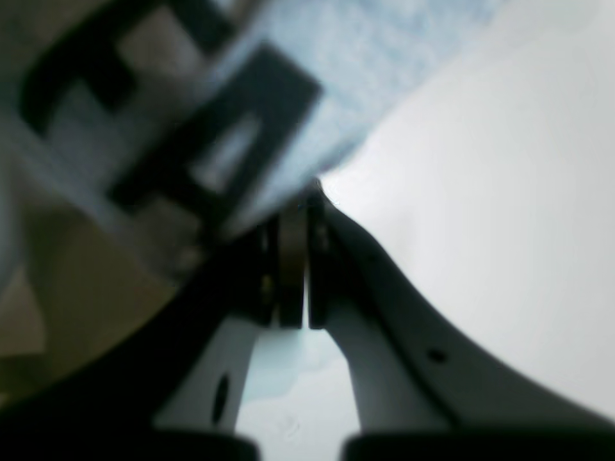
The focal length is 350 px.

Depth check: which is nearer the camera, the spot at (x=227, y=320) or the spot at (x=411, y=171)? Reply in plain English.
The spot at (x=227, y=320) is nearer the lens.

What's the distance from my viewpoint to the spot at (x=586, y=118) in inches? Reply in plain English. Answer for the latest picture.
About 5.9 inches from the camera.

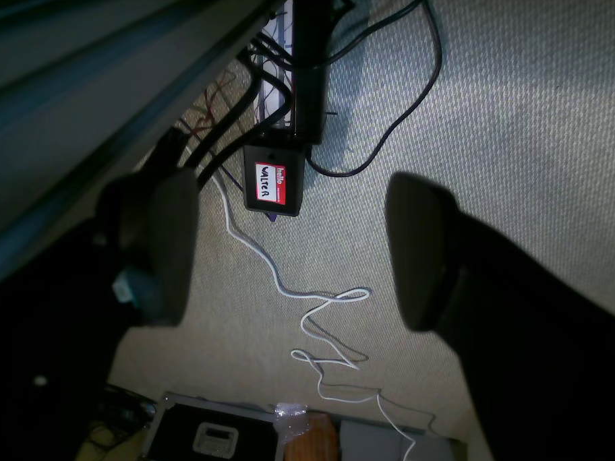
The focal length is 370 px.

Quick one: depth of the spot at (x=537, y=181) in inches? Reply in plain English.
The depth is 22.4 inches.

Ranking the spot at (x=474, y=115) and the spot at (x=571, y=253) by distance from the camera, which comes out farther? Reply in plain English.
the spot at (x=571, y=253)

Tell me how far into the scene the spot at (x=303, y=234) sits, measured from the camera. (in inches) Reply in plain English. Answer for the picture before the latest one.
It's about 3.7 inches away.

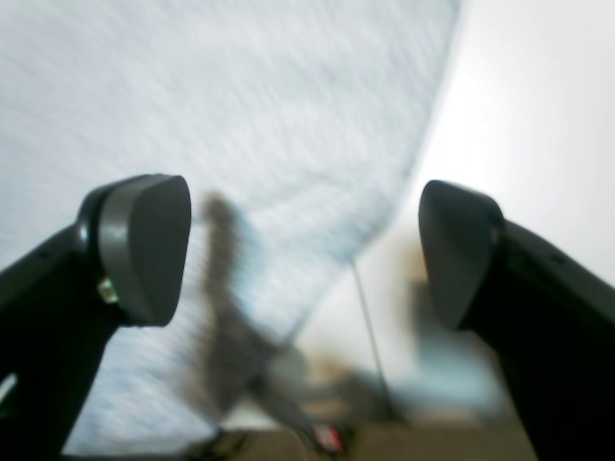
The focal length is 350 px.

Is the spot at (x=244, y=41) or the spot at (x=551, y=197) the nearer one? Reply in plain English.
The spot at (x=551, y=197) is nearer.

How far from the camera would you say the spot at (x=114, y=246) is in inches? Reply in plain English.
It's 2.7 inches away.

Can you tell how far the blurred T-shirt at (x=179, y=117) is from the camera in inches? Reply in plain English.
It's roughly 5.3 inches from the lens.

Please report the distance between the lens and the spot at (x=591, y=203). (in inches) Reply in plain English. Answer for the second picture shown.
Around 22.9 inches.

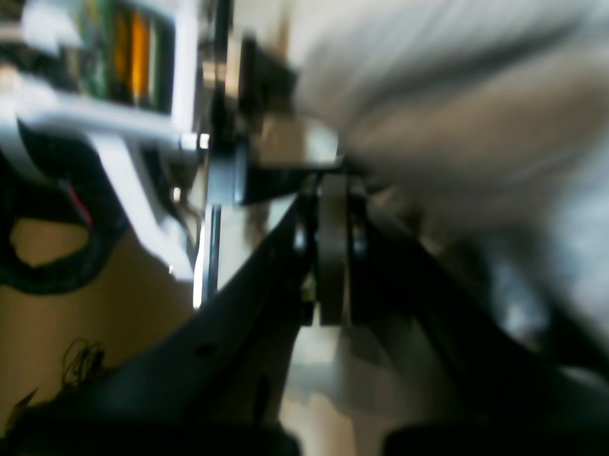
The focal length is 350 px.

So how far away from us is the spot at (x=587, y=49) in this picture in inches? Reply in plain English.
5.3 inches or so.

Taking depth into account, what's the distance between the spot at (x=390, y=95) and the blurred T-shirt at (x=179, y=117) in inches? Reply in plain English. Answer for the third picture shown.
Roughly 3.1 inches.

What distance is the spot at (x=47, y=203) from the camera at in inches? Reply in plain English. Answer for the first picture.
Estimated at 3.9 inches.

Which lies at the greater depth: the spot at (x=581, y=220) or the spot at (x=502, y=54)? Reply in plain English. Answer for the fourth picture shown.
The spot at (x=502, y=54).

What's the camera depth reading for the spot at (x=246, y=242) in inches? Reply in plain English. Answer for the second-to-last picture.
The spot at (x=246, y=242) sits about 5.2 inches away.

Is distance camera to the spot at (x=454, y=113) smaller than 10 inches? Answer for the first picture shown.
yes

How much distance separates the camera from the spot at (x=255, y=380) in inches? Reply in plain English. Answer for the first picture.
The spot at (x=255, y=380) sits about 5.3 inches away.

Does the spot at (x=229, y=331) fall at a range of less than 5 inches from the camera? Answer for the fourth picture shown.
yes

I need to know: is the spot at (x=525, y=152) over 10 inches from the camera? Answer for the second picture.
yes

